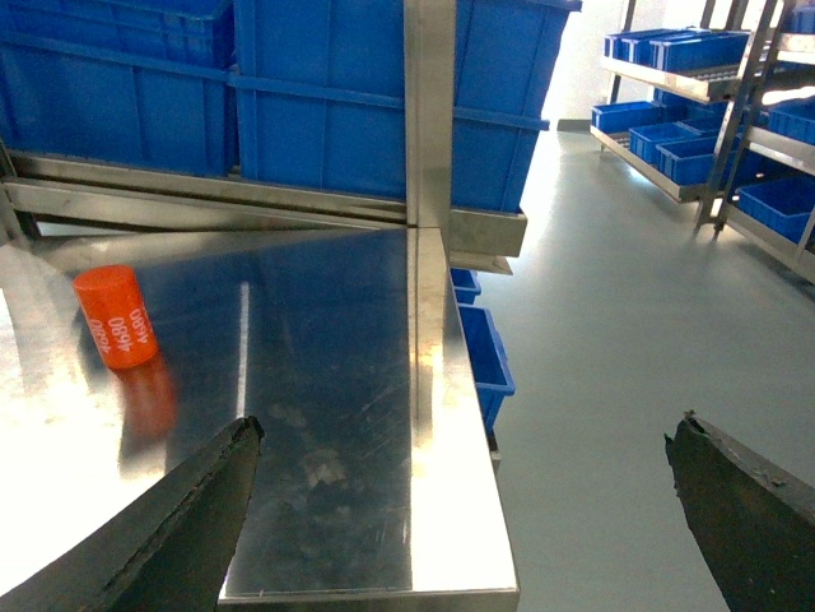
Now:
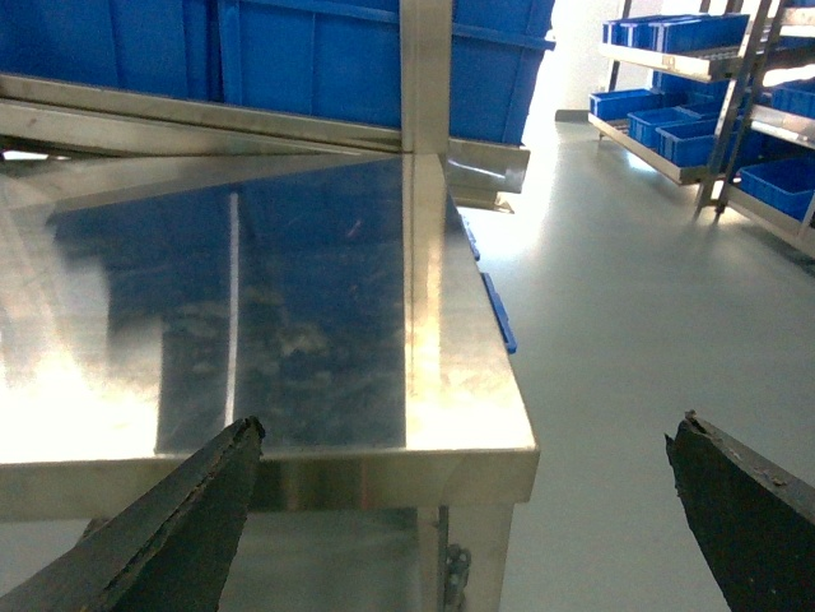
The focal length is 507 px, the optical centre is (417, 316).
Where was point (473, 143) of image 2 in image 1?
[473, 213]
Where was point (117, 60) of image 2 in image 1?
[142, 137]
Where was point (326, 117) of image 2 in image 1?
[336, 190]
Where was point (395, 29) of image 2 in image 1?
[400, 114]
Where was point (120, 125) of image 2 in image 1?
[146, 204]
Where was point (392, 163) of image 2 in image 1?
[398, 236]
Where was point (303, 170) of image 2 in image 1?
[316, 249]
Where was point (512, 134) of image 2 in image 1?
[510, 203]
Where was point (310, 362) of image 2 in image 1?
[331, 494]
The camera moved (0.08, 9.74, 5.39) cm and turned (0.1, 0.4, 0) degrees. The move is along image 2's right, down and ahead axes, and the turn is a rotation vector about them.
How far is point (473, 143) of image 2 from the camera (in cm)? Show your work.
Match in image 1: (473, 213)
Lens distortion: small
Corrected for the turn = (473, 213) rotated by (-0.1, -0.4, 0) degrees = (469, 214)
Shift in y = 214 - 143 = 71 px
Pixels from centre = 214 - 316 = -102 px
Depth = (focal length * move down - pixels from centre * move ahead) / shift = (507 * 9.74 - (-102) * 5.39) / 71 = (4938.18 - (-549.78)) / 71 = 5487.96 / 71 = 77.3 cm
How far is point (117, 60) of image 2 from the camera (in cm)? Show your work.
Match in image 1: (142, 137)
Lens distortion: small
Corrected for the turn = (142, 137) rotated by (-0.1, -0.4, 0) degrees = (138, 137)
Shift in y = 137 - 60 = 77 px
Pixels from centre = 137 - 316 = -179 px
Depth = (focal length * move down - pixels from centre * move ahead) / shift = (507 * 9.74 - (-179) * 5.39) / 77 = (4938.18 - (-964.81)) / 77 = 5902.99 / 77 = 76.7 cm
